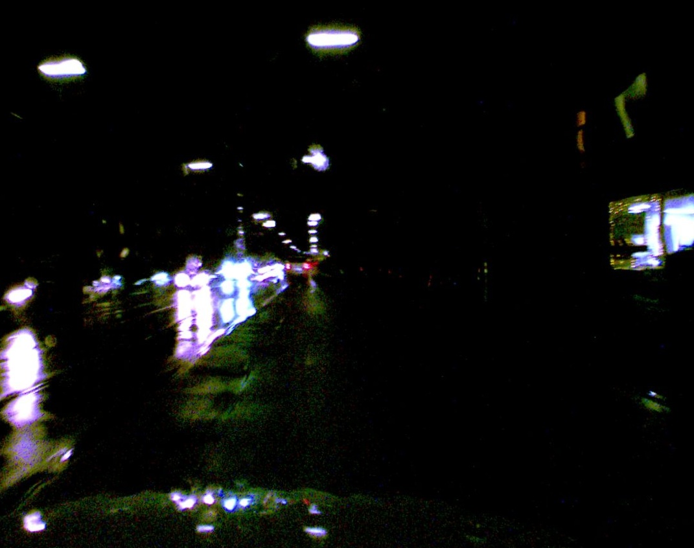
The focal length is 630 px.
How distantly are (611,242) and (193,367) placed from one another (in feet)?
64.0

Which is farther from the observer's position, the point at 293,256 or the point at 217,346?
the point at 293,256

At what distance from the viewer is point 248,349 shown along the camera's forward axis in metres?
11.2

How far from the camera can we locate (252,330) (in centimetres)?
1406

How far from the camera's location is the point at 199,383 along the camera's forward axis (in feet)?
25.7

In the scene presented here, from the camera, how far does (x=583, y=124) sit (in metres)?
27.8

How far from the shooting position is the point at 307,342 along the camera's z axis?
12.4m

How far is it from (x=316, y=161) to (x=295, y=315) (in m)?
32.1

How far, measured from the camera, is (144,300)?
39.5 m

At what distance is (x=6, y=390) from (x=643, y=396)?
760 cm

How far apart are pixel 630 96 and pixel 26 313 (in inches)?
827

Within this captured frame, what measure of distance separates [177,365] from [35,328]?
351 inches

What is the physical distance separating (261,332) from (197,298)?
24.4 metres

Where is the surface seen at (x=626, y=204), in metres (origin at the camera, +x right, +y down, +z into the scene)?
(9.51, -2.46, 24.44)

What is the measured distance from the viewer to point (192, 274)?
121 ft

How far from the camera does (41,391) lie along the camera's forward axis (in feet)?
22.8

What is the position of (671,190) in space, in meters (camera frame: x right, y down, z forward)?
(9.34, -2.47, 20.85)

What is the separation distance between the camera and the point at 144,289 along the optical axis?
122 feet

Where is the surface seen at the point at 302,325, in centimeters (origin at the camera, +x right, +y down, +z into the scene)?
(-125, 126, 1566)
